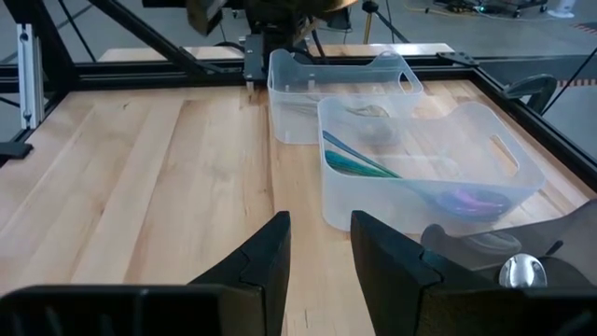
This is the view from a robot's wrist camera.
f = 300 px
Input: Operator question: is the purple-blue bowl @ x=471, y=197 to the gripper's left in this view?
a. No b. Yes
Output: a.
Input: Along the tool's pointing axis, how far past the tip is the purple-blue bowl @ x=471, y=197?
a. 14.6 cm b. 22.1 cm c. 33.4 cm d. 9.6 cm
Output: a.
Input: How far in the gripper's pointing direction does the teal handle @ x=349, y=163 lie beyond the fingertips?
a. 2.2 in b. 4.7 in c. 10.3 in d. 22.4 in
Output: c.
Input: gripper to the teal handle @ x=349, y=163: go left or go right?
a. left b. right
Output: b.
